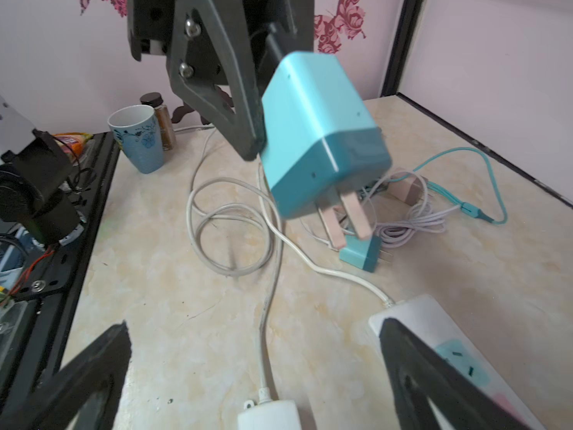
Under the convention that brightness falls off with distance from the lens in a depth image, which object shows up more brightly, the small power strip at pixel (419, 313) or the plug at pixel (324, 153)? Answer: the plug
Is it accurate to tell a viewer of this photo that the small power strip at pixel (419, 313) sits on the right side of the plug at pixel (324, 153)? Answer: yes
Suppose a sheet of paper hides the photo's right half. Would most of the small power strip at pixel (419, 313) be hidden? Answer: yes
